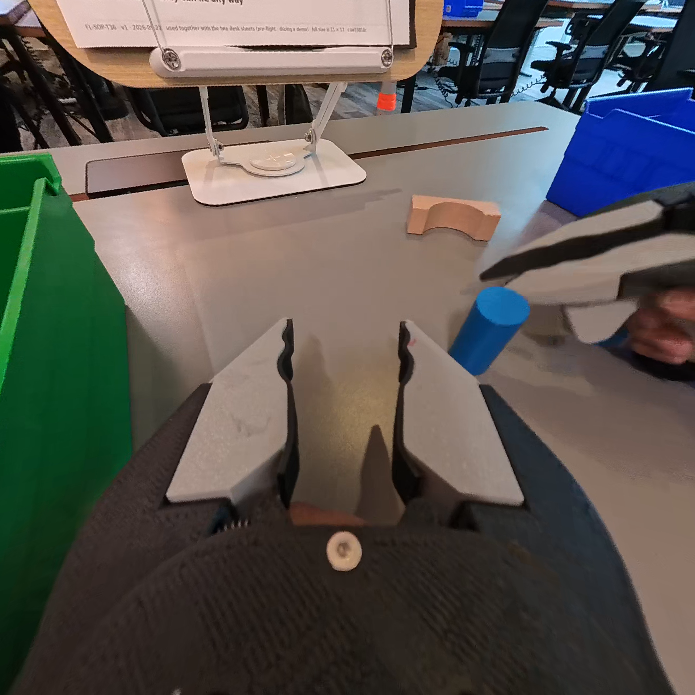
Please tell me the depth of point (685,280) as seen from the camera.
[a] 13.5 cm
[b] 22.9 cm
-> [a]
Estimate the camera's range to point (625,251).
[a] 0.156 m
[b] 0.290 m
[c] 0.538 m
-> [a]
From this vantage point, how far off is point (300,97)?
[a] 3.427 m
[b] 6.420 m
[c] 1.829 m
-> [c]
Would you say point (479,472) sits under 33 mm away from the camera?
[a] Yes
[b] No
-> [b]
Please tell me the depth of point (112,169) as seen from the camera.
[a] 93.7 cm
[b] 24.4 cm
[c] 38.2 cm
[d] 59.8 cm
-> [c]
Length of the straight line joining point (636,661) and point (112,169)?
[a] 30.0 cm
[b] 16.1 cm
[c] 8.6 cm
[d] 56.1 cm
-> [d]
